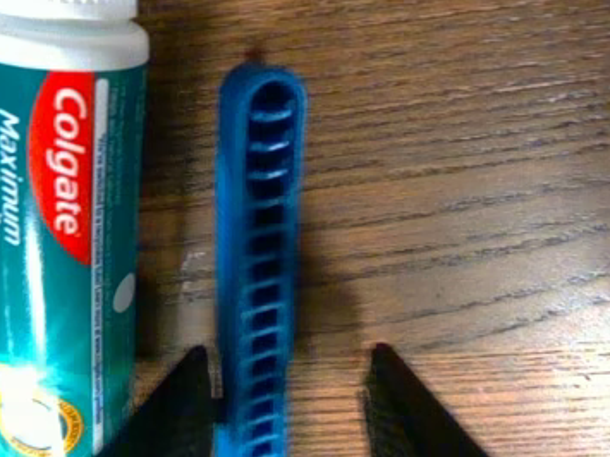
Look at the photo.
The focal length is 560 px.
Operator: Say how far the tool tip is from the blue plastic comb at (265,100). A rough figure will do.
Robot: 5 centimeters
